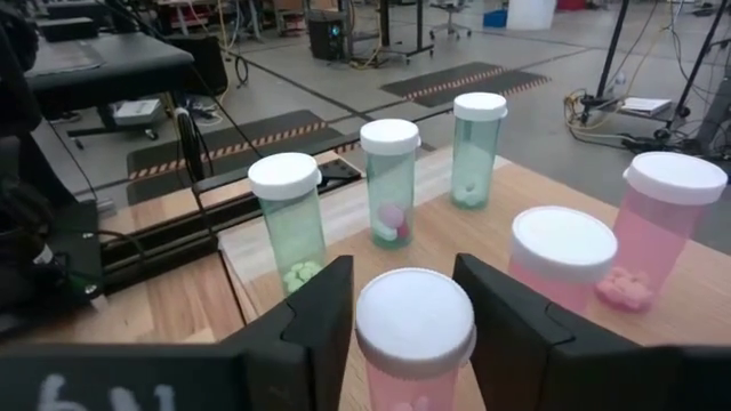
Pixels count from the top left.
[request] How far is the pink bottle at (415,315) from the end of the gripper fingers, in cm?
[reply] roughly 3.0 cm
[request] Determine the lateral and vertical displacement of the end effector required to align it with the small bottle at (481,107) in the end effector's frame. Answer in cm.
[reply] right 4.6 cm, up 3.7 cm
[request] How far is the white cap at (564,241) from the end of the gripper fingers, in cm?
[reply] roughly 4.4 cm
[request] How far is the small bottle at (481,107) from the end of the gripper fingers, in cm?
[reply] roughly 11.4 cm
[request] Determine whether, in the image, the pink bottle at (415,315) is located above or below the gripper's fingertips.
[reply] below
